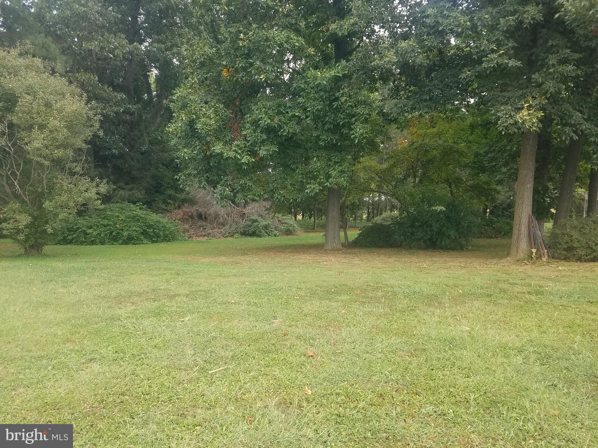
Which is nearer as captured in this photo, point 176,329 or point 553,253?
point 176,329

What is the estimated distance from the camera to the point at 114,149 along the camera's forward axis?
77.3ft

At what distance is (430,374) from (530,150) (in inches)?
386

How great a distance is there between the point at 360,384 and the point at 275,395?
28.0 inches

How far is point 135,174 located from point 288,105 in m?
16.7

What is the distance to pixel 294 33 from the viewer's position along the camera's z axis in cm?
1248

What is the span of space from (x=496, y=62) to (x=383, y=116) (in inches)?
173

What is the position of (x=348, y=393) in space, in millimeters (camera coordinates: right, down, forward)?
(392, 1336, 3145)

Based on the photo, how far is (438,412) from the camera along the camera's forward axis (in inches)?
113

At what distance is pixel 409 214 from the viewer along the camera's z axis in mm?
15781

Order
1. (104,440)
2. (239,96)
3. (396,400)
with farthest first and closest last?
(239,96) > (396,400) > (104,440)

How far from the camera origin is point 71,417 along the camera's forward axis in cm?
279

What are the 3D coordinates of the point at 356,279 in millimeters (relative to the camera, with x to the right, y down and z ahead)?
(1218, 1169, 8398)

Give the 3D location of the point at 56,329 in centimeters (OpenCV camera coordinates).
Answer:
(-288, 125, 475)

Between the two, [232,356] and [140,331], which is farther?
[140,331]

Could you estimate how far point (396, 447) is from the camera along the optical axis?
8.19 ft

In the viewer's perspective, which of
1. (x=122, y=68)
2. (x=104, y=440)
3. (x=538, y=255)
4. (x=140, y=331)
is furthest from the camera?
(x=122, y=68)

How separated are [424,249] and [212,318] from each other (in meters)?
11.6

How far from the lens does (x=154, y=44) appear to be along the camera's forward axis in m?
23.0

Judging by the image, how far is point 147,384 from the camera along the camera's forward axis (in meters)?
3.29

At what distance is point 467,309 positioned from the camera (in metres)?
5.69

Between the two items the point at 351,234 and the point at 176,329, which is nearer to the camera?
the point at 176,329

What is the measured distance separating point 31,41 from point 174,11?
28.1 ft
